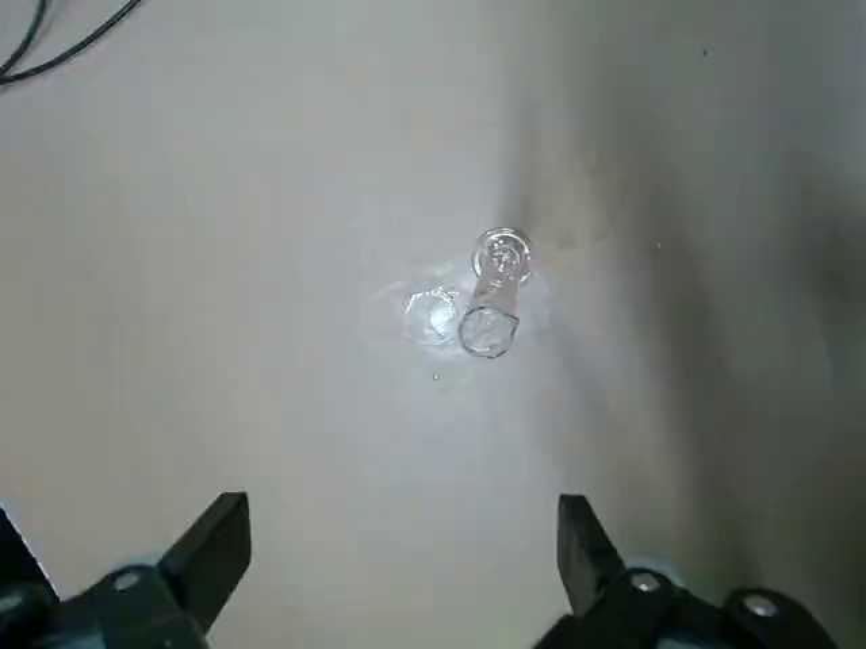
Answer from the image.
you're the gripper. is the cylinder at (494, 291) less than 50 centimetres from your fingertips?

yep

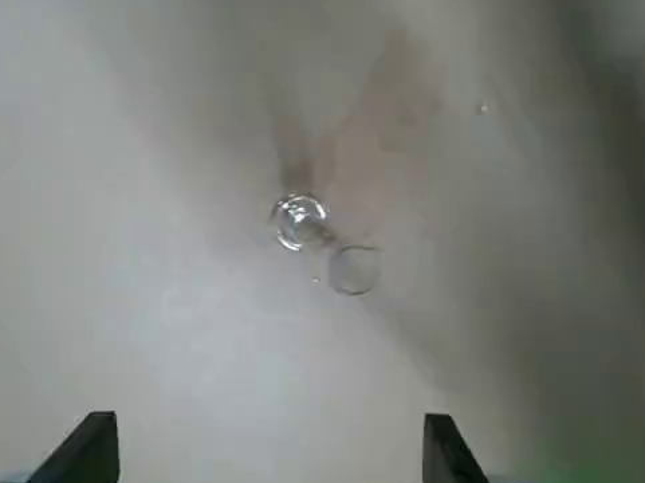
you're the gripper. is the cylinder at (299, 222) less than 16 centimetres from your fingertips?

nope

